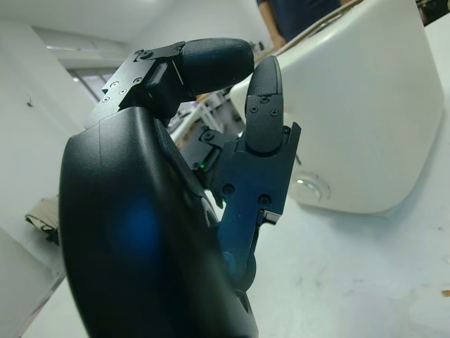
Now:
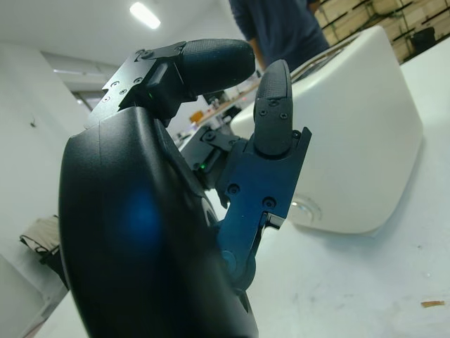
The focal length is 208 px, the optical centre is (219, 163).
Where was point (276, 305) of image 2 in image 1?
[279, 289]
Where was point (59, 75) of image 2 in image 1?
[53, 52]
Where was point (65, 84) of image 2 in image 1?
[60, 61]
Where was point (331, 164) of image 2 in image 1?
[346, 136]
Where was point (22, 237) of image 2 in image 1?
[27, 217]
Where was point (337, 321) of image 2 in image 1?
[346, 308]
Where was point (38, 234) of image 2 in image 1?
[43, 213]
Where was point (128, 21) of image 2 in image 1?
out of view
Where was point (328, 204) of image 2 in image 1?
[339, 182]
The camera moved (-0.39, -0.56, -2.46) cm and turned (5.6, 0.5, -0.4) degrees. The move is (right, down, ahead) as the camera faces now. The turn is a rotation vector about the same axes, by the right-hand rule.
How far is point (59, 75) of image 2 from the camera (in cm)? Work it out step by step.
Same point in image 1: (53, 52)
Lens distortion: small
With the camera's turn undone = (53, 52) rotated by (-5.6, -0.5, 0.4) degrees = (58, 75)
Shift in x = 58 - 59 = -1 px, too small to triangulate
Depth ≈ 281.4 cm
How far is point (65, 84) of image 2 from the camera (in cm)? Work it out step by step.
Same point in image 1: (60, 61)
Lens distortion: small
With the camera's turn undone = (60, 61) rotated by (-5.6, -0.5, 0.4) degrees = (64, 84)
Shift in x = 64 - 65 = -1 px, too small to triangulate
Depth ≈ 290.0 cm
